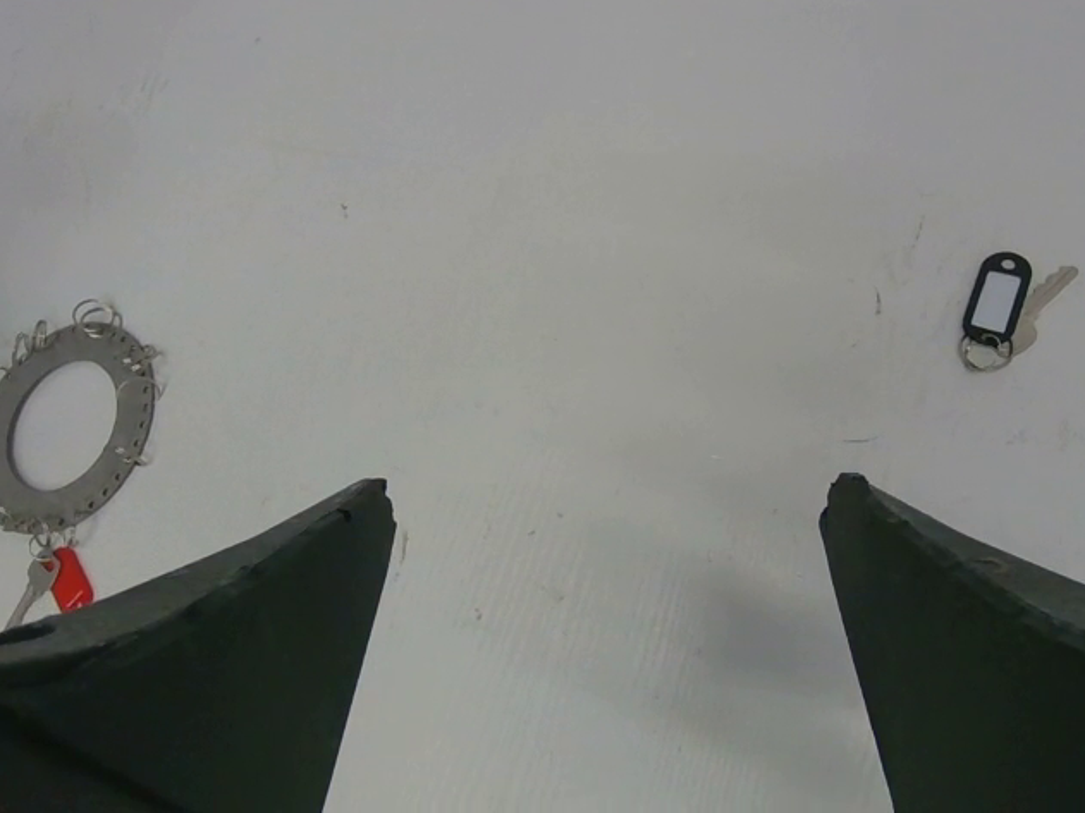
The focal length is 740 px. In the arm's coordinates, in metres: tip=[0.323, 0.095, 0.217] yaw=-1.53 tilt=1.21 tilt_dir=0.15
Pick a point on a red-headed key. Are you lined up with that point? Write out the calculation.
Red-headed key: at (67, 585)
Going straight down, the gripper lands at: (735, 579)
Offset right in the image: about -0.393 m
Offset up in the image: about 0.007 m
Image right, in the arm's axes = (cos(yaw), sin(yaw)) = (cos(-1.53), sin(-1.53)) = (0.041, -0.999)
Image up, in the arm's axes = (-sin(yaw), cos(yaw)) = (0.999, 0.041)
Move = offset right * image right + offset up * image up = -0.393 * (0.041, -0.999) + 0.007 * (0.999, 0.041) = (-0.009, 0.393) m
Goal = tip + move = (0.323, 0.095) + (-0.009, 0.393) = (0.314, 0.488) m
Distance to move = sqrt((-0.009)^2 + 0.393^2) = 0.393 m
Lined up (within 0.02 m)? 0.393 >= 0.02, so no
